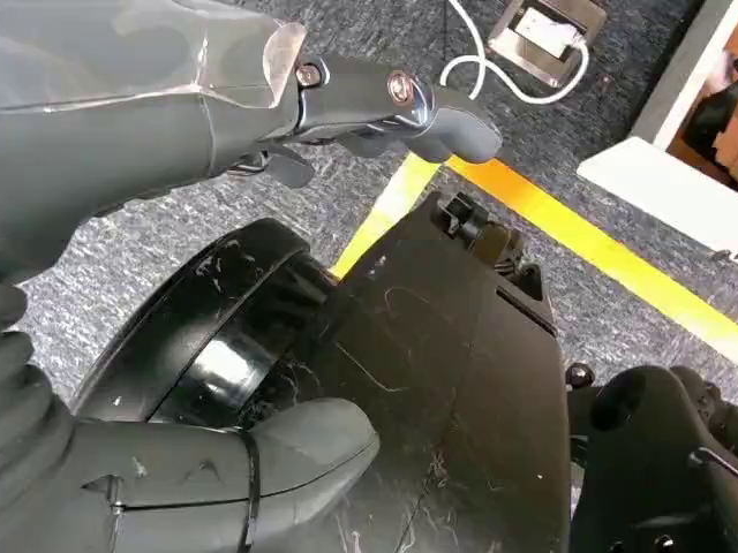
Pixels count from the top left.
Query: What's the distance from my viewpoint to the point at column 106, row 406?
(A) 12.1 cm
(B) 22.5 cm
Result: (A) 12.1 cm
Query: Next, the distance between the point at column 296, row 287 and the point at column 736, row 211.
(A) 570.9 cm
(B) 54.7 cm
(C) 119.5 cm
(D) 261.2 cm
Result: (B) 54.7 cm
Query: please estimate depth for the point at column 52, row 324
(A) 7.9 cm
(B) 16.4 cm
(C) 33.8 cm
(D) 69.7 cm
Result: (D) 69.7 cm
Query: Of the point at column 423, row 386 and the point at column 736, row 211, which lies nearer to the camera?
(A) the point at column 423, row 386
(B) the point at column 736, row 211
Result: (A) the point at column 423, row 386
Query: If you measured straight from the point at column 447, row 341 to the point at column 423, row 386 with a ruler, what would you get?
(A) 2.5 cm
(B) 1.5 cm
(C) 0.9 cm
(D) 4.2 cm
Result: (A) 2.5 cm
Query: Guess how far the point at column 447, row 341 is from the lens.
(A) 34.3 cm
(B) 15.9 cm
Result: (B) 15.9 cm
